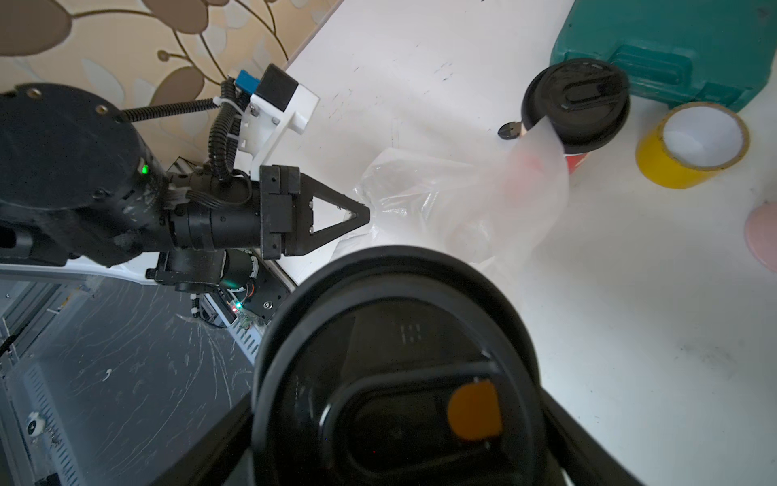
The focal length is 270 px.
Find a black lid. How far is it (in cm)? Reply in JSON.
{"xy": [578, 93], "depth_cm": 24.0}
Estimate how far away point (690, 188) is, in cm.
36.0
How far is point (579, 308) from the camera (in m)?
0.358
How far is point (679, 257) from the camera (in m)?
0.346
